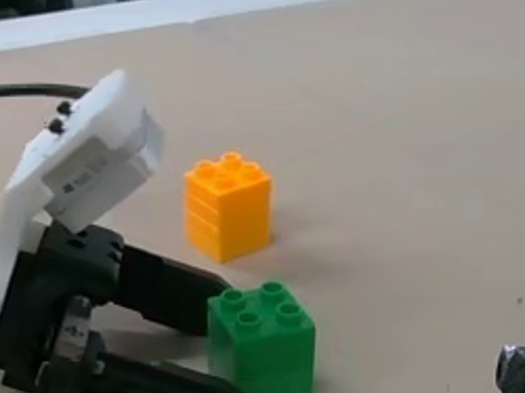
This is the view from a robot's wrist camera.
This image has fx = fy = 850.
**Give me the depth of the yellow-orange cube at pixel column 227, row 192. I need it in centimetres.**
37.4cm

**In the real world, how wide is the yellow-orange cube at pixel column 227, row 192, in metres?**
0.039m

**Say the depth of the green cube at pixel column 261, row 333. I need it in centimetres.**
28.5cm

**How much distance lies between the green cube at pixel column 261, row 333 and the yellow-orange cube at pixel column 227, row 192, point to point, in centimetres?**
10.6cm

